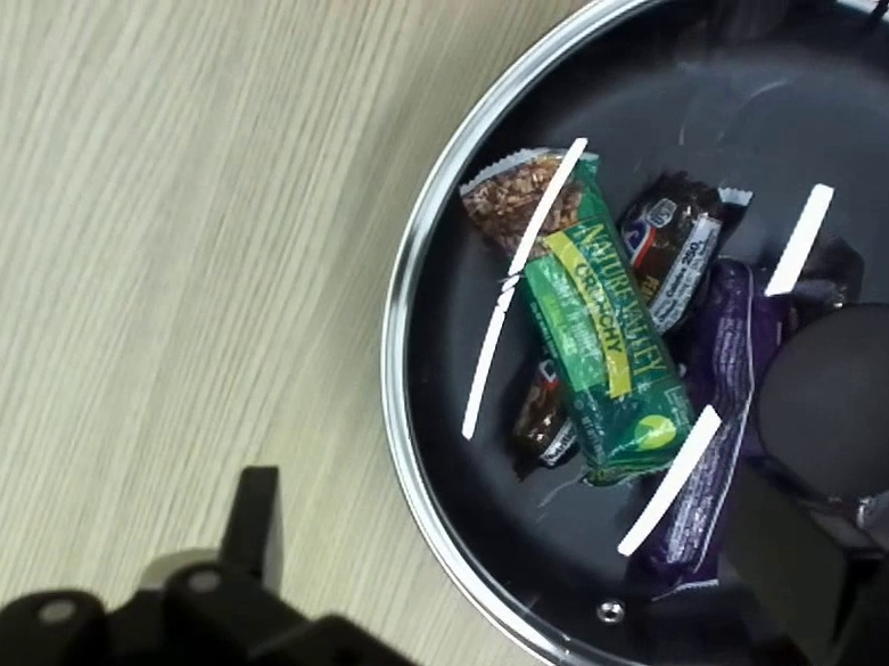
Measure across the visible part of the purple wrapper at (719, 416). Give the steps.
True span ~ 14.2 cm
Endpoints: (677, 590), (755, 269)
Apparent span = sqrt((755 - 677)**2 + (590 - 269)**2) = 330 px
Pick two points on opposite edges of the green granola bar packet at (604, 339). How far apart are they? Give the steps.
True span ~ 9.8 cm
Endpoints: (568, 227), (647, 473)
Apparent span = sqrt((647 - 568)**2 + (473 - 227)**2) = 258 px
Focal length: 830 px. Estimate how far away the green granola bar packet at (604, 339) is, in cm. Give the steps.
Distance from the camera = focal length * true span / apparent span = 830 * 9.8 / 258 = 31.5 cm
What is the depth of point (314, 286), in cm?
35.5
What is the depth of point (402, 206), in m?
0.34
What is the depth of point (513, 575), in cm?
37.2
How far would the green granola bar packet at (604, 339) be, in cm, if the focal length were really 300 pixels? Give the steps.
Distance from the camera = focal length * true span / apparent span = 300 * 9.8 / 258 = 11.4 cm
